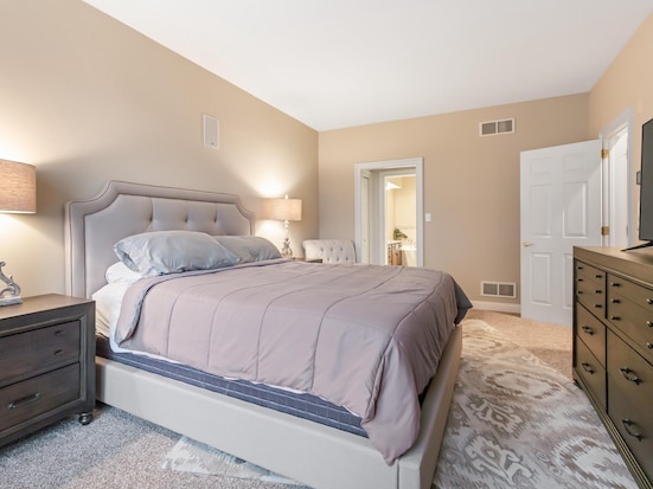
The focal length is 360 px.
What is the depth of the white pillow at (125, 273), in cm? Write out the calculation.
Endpoints: (105, 277), (141, 275)
Actual size: about 24.5 cm
Size in the image = sqrt((141 - 105)^2 + (277 - 275)^2) = 36 px
Depth = focal length * actual size / size in the image = 360 * 24.5 / 36 = 245.0 cm
